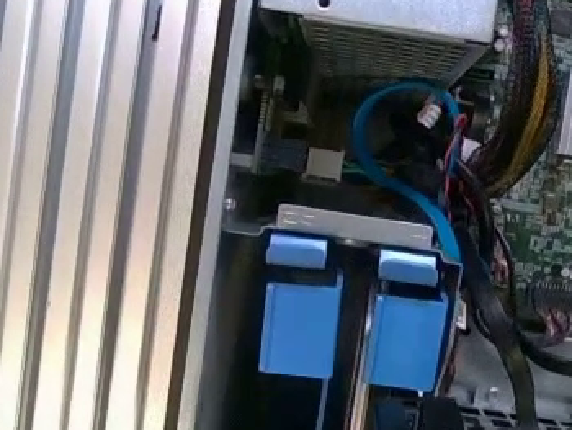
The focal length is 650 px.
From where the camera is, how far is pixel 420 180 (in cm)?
24.1

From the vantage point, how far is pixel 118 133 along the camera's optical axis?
0.35m

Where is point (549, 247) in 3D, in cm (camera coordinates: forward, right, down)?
(30.6, 13.0, 1.6)

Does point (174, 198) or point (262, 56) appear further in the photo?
point (174, 198)

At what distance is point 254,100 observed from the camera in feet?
0.65

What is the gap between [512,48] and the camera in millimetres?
232

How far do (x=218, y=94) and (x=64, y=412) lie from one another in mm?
252

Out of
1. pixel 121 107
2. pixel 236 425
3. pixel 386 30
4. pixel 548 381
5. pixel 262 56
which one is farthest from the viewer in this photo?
pixel 121 107

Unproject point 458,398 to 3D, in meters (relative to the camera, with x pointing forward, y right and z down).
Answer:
(0.326, 0.090, 0.095)

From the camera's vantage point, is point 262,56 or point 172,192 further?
point 172,192

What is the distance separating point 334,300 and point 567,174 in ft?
0.59

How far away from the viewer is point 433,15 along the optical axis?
0.550 feet

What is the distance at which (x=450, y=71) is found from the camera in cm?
20.8

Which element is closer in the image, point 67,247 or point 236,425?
point 236,425

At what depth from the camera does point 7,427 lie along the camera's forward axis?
36.0 centimetres

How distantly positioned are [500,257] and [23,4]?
0.899 feet

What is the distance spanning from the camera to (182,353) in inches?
6.95

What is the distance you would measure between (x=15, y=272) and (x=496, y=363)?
0.26 m

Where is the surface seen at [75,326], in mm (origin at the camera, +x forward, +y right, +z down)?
(354, -110, 59)

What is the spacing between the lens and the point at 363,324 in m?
0.19

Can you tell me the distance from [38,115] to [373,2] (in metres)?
0.24

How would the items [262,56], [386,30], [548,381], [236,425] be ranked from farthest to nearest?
[548,381], [236,425], [262,56], [386,30]

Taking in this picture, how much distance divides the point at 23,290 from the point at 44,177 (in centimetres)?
6.1
